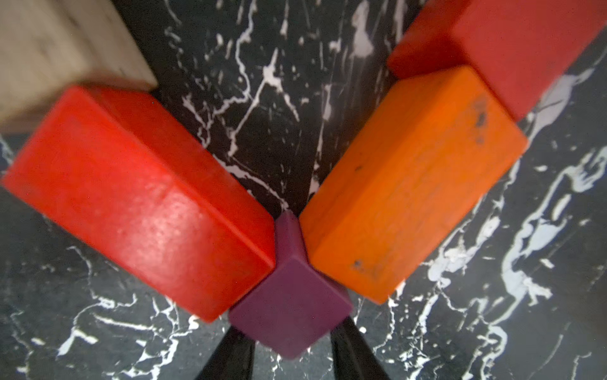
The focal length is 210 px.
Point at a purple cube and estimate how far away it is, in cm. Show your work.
Pixel: (291, 306)
Endpoints: (235, 328), (313, 267)
Apparent span = sqrt((313 - 235)^2 + (328 - 267)^2) = 99 px
True span ≈ 3.1 cm
Depth = focal length * true span / apparent span = 210 * 3.1 / 99 = 6.6 cm
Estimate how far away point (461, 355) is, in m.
0.130
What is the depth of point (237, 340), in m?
0.068
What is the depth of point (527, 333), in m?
0.129
